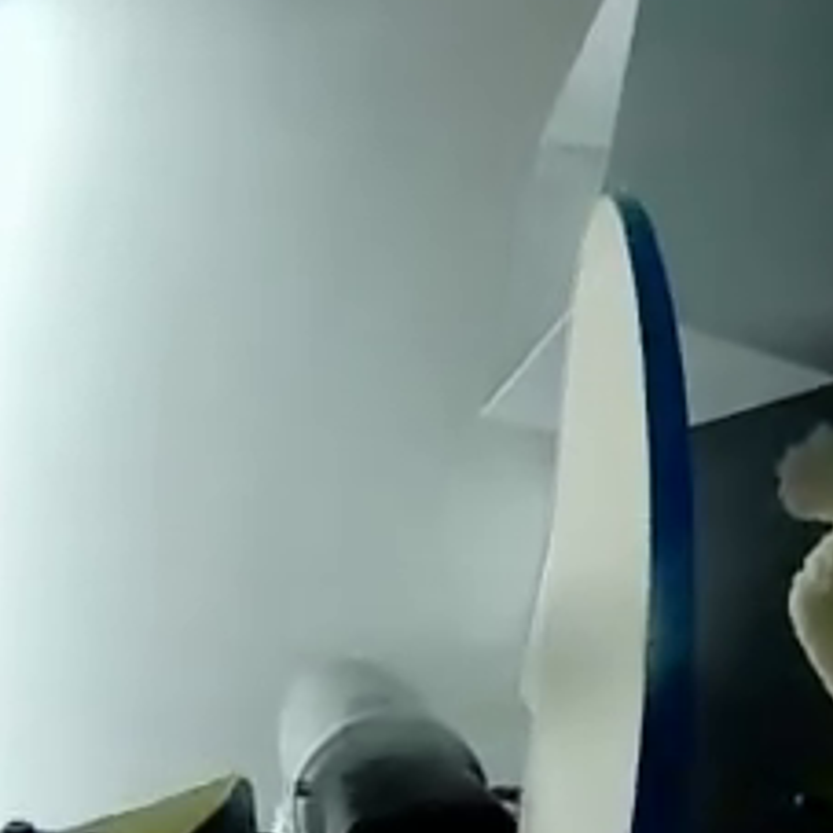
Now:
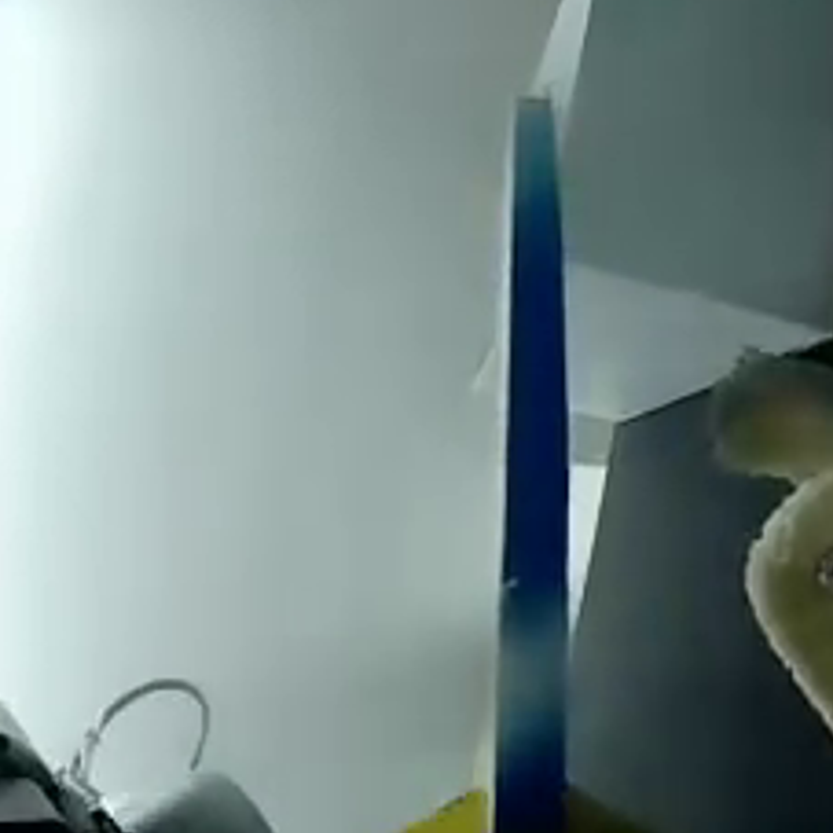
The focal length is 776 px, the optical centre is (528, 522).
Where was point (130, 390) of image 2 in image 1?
[131, 398]
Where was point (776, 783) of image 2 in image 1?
[783, 789]
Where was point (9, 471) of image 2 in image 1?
[7, 474]
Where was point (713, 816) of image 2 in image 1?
[721, 821]
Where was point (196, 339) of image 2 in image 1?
[198, 349]
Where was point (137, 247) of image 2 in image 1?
[142, 256]
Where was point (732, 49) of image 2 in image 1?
[757, 105]
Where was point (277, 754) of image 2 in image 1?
[267, 762]
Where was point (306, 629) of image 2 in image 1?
[300, 640]
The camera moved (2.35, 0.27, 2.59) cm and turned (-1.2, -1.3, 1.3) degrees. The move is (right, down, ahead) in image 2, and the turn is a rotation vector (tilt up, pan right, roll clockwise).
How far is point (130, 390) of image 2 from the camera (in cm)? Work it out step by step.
Same point in image 1: (131, 398)
Lens distortion: too large to triangulate
Depth by eye: about 146.5 cm
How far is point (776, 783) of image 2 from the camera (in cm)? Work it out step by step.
Same point in image 1: (783, 789)
Lens distortion: too large to triangulate
Depth by eye: about 31.6 cm
